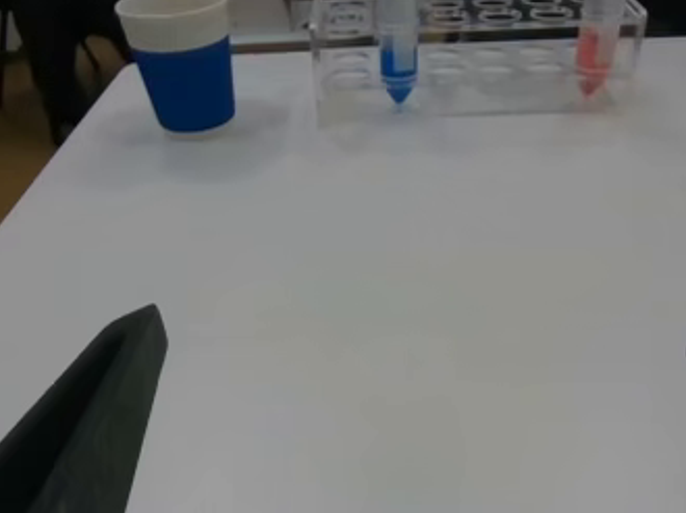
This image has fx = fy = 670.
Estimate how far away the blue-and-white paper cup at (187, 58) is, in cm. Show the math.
Actual span ≈ 6.4 cm
Edge pixels: (137, 62), (230, 56)
Span in pixels = √((230 − 137)² + (62 − 56)²) = 93 px
Distance = focal length × actual span ÷ span in pixels = 670 × 6.4 ÷ 93 = 46.1 cm
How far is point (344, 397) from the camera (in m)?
0.30
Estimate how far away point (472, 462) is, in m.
0.27
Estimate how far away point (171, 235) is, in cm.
40.9
